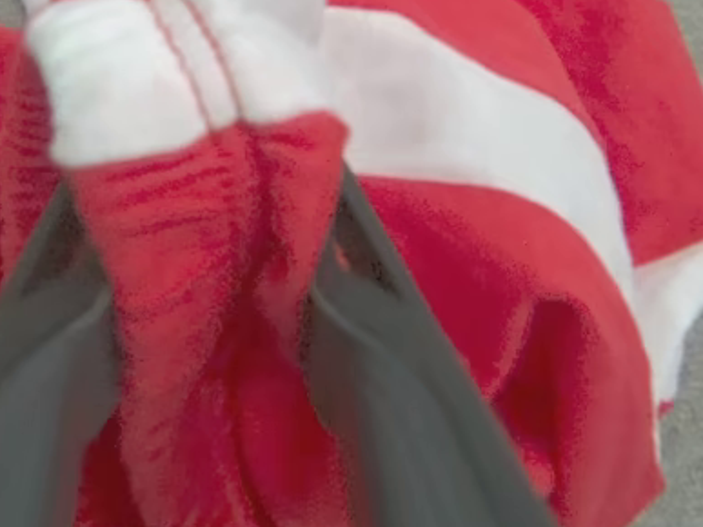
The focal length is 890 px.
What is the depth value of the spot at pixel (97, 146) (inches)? roughly 3.4 in
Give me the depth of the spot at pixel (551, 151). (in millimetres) roughly 135 mm
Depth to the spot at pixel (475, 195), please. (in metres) roughly 0.125 m
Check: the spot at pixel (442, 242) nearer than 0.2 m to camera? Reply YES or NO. YES
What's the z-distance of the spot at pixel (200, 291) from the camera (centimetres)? roughly 9.2 cm
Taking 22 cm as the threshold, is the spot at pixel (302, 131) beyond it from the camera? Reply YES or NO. NO
